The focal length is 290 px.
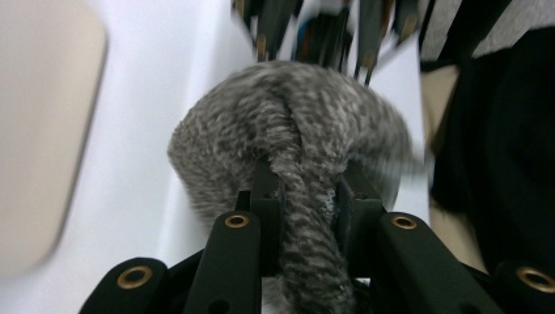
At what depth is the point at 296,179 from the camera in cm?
8.1

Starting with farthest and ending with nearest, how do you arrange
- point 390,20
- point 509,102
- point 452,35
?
point 452,35, point 509,102, point 390,20

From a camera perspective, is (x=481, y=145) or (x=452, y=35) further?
(x=452, y=35)

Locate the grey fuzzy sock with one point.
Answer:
(288,131)

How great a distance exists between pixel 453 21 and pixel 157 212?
0.53 m

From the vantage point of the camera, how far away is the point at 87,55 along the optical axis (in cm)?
25.6

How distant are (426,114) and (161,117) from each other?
309 millimetres

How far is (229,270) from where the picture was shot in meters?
0.06

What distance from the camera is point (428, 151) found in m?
0.35

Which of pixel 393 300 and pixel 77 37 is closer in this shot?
pixel 393 300

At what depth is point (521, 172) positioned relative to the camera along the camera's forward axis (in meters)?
0.29

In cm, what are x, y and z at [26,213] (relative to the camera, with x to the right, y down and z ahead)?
(-18.2, 4.1, 20.5)

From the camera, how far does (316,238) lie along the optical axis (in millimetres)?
74

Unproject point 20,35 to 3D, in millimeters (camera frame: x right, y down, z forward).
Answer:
(-176, -83, 194)

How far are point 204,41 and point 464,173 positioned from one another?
1.022 feet

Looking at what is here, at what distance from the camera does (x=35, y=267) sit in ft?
0.79

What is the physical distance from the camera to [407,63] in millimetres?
268

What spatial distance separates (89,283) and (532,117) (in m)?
0.46
